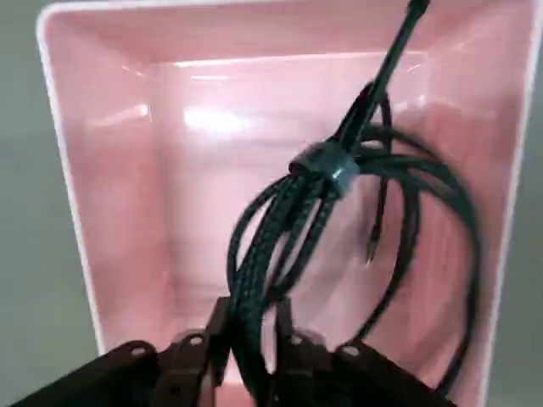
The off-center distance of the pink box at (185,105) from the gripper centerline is 2.3 inches to the left.
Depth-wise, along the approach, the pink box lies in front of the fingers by 4.1 inches.
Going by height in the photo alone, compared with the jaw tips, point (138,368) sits lower.
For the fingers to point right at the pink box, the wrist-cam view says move up.
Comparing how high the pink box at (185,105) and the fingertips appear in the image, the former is higher.
